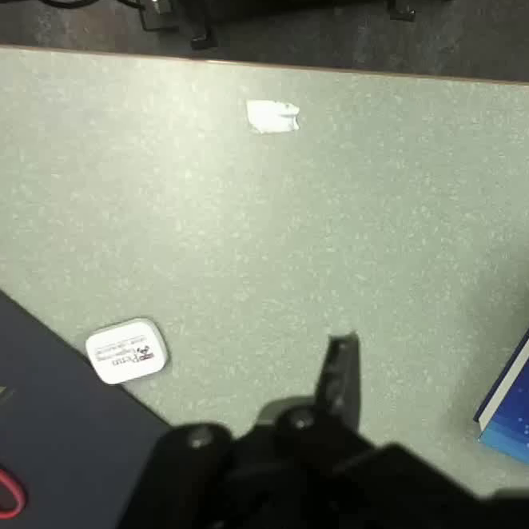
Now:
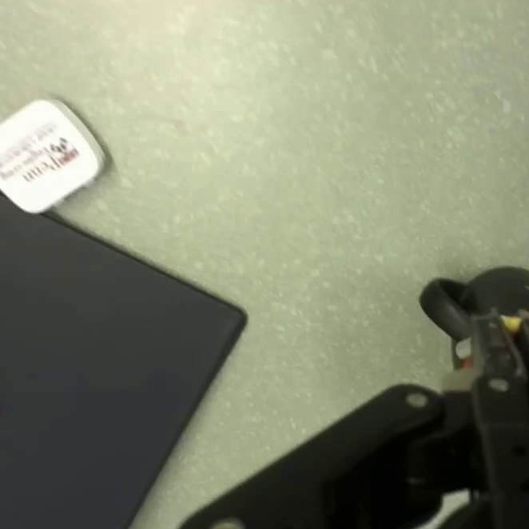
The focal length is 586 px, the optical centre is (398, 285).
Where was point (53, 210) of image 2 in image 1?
[121, 383]
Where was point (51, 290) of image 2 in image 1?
[99, 432]
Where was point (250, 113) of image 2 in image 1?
[269, 351]
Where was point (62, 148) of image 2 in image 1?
[144, 351]
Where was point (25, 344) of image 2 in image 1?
[66, 464]
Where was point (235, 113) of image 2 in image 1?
[260, 349]
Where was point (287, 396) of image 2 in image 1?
out of view
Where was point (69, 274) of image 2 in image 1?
[116, 424]
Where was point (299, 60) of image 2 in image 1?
[308, 329]
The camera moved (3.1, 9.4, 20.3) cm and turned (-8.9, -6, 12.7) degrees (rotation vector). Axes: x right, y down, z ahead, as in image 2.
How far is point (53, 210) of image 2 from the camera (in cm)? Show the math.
In image 1: (121, 383)
Lens distortion: small
With the camera's turn undone = (121, 383) rotated by (8.9, 6, -12.7) degrees = (214, 338)
Shift in x = 214 - 53 = 161 px
Pixels from centre = 214 - 398 = -184 px
Depth = (focal length * move right - pixels from centre * move ahead) / shift = (586 * 3.1 - (-184) * 20.3) / 161 = (1816.6 - (-3735.2)) / 161 = 5551.8 / 161 = 34.5 cm
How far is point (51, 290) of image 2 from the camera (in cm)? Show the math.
In image 1: (99, 432)
Lens distortion: small
With the camera's turn undone = (99, 432) rotated by (8.9, 6, -12.7) degrees = (207, 385)
Shift in x = 207 - 51 = 156 px
Pixels from centre = 207 - 398 = -191 px
Depth = (focal length * move right - pixels from centre * move ahead) / shift = (586 * 3.1 - (-191) * 20.3) / 156 = (1816.6 - (-3877.3)) / 156 = 5693.9 / 156 = 36.5 cm
